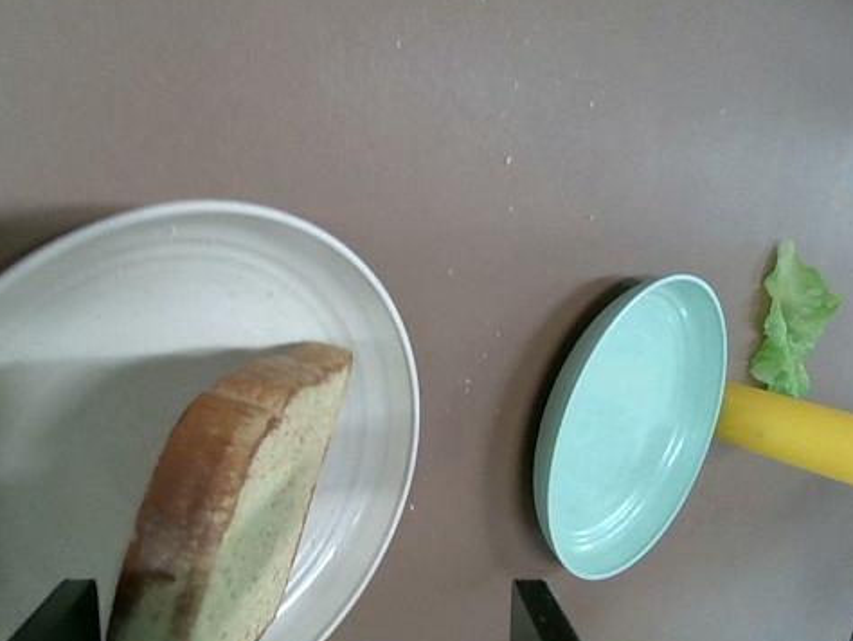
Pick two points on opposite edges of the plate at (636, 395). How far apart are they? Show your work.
Physical size ≈ 19.8 cm
Edge pixels: (568, 567), (688, 276)
Size in the image = √((688 − 568)² + (567 − 276)²) = 315 px
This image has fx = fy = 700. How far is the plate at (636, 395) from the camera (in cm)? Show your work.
Depth = focal length × physical size / size in the image = 700 × 19.8 / 315 = 44.0 cm
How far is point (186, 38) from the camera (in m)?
0.226
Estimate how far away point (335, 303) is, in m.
0.278
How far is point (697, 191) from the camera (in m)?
0.469
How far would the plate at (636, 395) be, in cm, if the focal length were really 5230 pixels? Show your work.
Depth = focal length × physical size / size in the image = 5230 × 19.8 / 315 = 328.7 cm
